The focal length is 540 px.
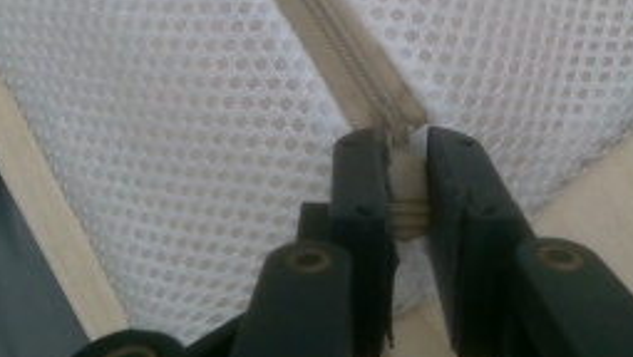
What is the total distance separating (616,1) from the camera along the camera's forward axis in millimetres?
137

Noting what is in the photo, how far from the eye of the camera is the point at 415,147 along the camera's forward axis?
4.25 inches

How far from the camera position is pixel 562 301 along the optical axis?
6.2 centimetres

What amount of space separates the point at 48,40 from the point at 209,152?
6.3 cm

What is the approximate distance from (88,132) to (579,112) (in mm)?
123

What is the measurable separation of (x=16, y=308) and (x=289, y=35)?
0.506ft

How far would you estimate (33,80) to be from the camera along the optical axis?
5.92 inches

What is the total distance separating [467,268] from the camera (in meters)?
0.077

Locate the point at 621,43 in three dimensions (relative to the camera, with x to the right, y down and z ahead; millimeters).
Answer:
(80, -35, 134)

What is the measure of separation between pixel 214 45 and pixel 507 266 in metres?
0.079

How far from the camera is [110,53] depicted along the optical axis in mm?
133

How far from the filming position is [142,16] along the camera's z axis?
0.420ft

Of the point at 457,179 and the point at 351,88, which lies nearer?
the point at 457,179

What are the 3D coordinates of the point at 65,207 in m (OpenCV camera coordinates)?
(-0.070, 0.008, 0.158)

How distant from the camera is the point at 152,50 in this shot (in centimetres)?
12.6

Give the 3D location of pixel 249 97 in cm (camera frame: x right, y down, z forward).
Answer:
(-1.4, -1.7, 11.4)

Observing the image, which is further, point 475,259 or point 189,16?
point 189,16

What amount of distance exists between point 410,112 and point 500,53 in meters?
0.030

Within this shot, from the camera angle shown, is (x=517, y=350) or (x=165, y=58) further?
(x=165, y=58)

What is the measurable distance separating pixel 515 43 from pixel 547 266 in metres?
0.073

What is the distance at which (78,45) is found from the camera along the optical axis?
139mm
